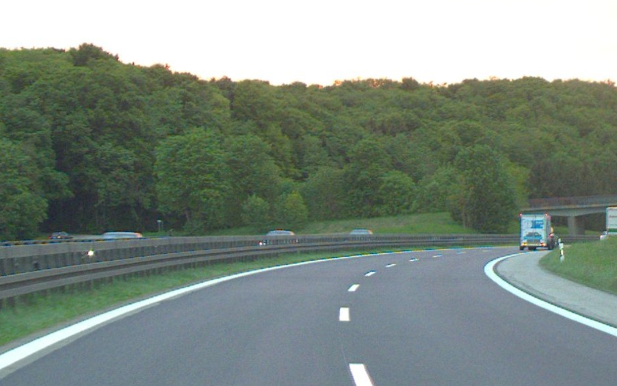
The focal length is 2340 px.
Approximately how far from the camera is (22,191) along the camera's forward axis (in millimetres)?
77091

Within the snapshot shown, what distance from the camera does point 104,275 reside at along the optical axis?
42600mm

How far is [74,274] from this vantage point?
127 feet

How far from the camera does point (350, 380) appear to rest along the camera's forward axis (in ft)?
73.1

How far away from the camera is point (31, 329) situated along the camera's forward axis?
30.1m

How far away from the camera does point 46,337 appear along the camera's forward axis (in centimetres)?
2935
